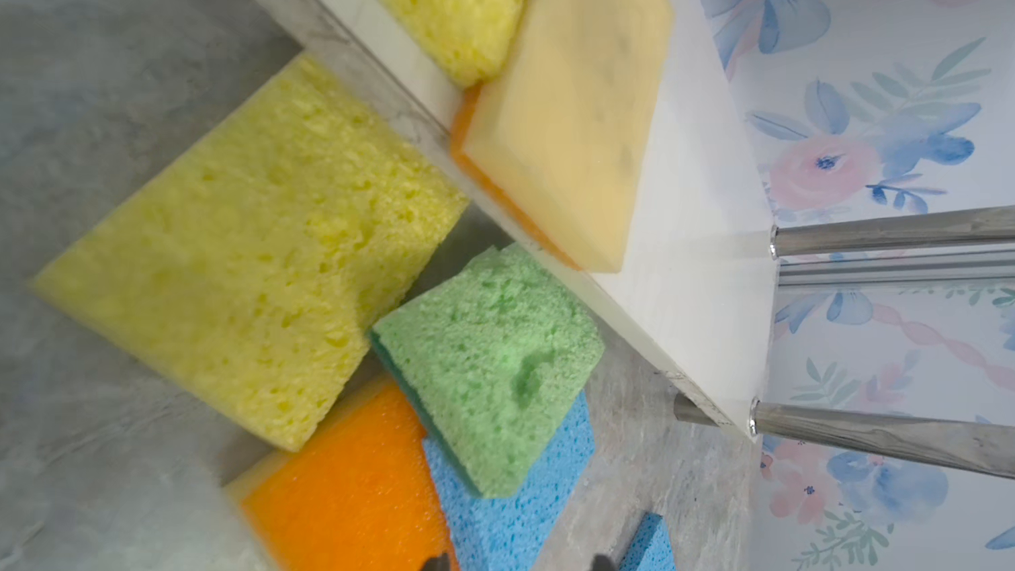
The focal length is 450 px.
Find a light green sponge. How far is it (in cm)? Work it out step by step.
Pixel: (490, 348)
Opposite edges: (447, 280), (551, 437)
Apparent span = sqrt((551 - 447)^2 + (437 - 280)^2) = 188 px
Actual span: about 6.9 cm
Distance = focal length * actual span / apparent span = 450 * 6.9 / 188 = 16.5 cm
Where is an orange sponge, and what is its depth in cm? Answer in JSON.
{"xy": [342, 510], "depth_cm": 15.1}
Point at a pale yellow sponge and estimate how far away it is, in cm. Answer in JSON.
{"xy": [239, 275], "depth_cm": 13.0}
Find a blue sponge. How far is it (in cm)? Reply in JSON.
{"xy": [498, 531], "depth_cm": 18.5}
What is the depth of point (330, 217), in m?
0.151
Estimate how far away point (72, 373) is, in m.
0.116
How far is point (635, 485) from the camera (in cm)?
36.3
